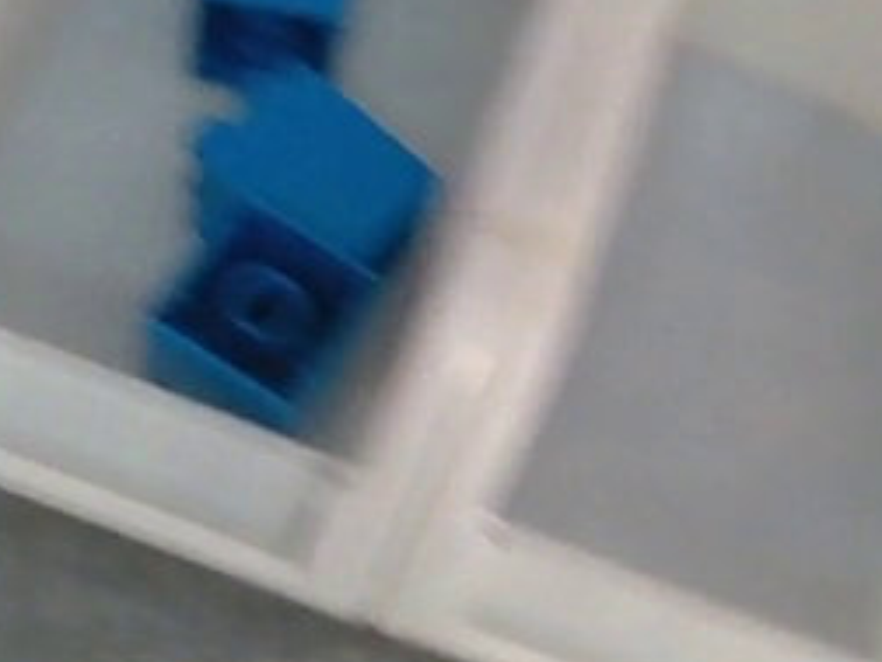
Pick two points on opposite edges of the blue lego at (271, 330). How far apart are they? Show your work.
Physical span ≈ 3.2 cm
Edges: (180, 280), (337, 366)
Apparent span = √((337 − 180)² + (366 − 280)²) = 179 px
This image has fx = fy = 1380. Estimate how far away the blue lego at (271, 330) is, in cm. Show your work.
Depth = focal length × physical span / apparent span = 1380 × 3.2 / 179 = 24.7 cm
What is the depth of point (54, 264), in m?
0.284
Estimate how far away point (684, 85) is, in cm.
33.7
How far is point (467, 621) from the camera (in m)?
0.244
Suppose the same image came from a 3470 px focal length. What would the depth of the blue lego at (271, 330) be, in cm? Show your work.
Depth = focal length × physical span / apparent span = 3470 × 3.2 / 179 = 62.0 cm
